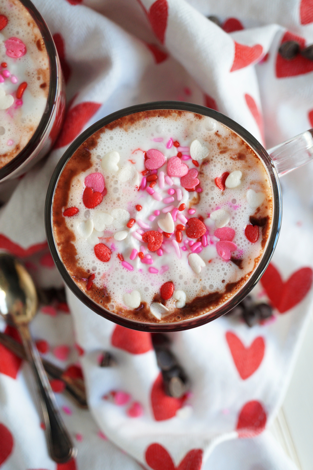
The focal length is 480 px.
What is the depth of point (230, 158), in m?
0.18
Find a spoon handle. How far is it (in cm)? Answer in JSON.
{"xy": [48, 404], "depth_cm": 22.5}
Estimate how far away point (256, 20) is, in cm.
22.2
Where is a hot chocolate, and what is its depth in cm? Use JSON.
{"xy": [161, 215], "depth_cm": 18.0}
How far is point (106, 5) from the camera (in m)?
0.21
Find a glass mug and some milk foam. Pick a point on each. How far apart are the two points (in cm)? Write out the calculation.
Glass mug: pixel (274, 166), depth ≈ 18.0 cm
Milk foam: pixel (148, 204), depth ≈ 17.8 cm
Offset across the image ≈ 4.9 cm
Depth offset = 18.0 − 17.8 = 0.2 cm
Total distance = √(offset across the image² + depth offset²) = √(4.9² + 0.2²) = 4.9 cm
